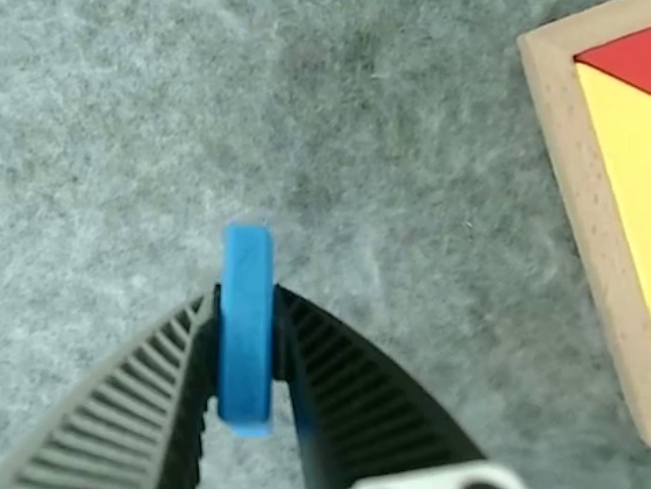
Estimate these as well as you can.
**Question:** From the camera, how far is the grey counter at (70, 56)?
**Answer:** About 0.151 meters.

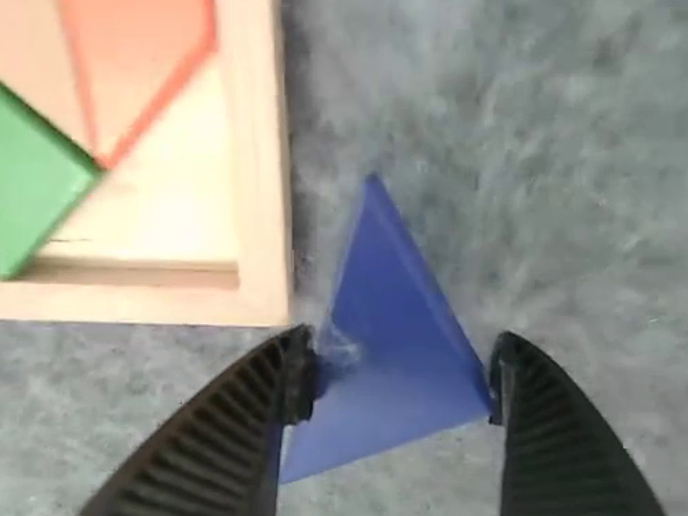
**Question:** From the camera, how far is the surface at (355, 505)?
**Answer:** About 0.182 meters.

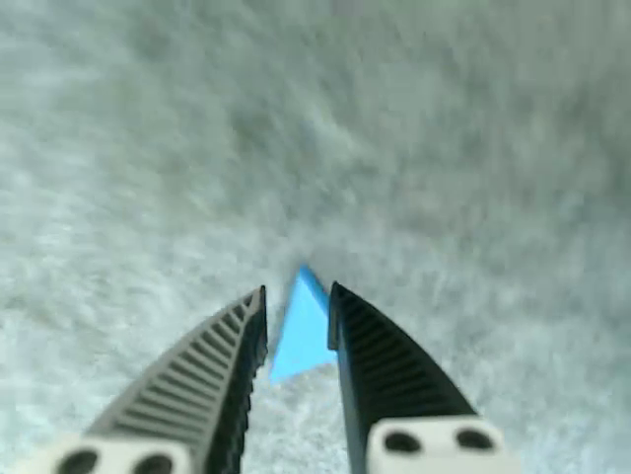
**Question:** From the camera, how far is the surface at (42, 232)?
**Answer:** About 0.156 meters.

